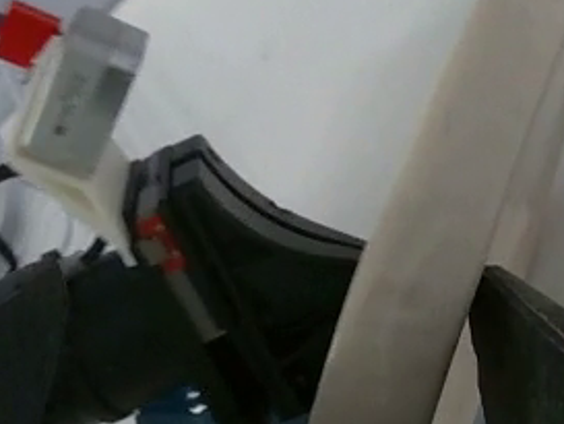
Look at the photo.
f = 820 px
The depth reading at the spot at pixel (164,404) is 412 millimeters.
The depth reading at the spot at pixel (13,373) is 125 millimeters.
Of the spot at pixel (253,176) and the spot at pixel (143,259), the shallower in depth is the spot at pixel (143,259).
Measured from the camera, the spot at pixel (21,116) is 228 millimeters away.
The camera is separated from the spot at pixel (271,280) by 262 millimeters.
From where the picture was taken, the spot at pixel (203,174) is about 255 millimeters away.
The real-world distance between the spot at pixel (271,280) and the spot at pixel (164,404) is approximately 177 millimeters.
